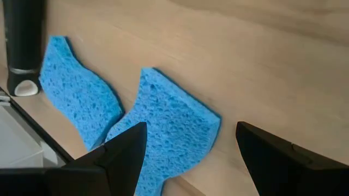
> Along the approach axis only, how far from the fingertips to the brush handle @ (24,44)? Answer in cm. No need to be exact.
Approx. 10 centimetres.
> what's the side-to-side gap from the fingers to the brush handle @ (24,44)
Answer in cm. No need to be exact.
Best guess: 18 centimetres to the left.
